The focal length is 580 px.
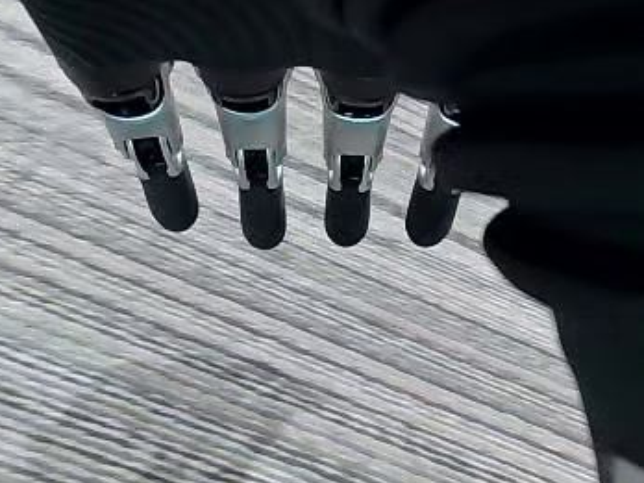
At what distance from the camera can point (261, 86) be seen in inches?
5.11

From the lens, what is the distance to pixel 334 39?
88 millimetres

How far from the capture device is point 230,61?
0.09 meters

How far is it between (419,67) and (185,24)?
1.45 inches

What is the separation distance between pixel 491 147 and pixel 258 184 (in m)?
0.10

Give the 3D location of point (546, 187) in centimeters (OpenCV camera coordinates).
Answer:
(2.2, -0.5, 6.0)

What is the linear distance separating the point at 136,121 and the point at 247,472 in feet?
0.43

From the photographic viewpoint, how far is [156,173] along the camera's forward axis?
14.9 centimetres

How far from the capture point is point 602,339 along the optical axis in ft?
0.20

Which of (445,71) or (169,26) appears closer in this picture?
(445,71)

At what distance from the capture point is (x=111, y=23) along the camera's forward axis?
0.09 meters

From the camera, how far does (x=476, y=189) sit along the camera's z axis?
2.74 inches

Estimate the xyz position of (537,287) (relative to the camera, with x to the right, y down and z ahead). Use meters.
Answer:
(0.024, 0.005, 0.065)

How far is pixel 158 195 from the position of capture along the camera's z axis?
158mm

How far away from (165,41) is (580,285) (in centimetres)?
6.5

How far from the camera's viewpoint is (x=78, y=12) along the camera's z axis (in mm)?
86

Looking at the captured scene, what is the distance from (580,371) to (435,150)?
3.0 cm

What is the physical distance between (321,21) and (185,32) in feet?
0.07

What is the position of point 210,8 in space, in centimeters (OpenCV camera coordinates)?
(-1.5, -3.0, 8.3)
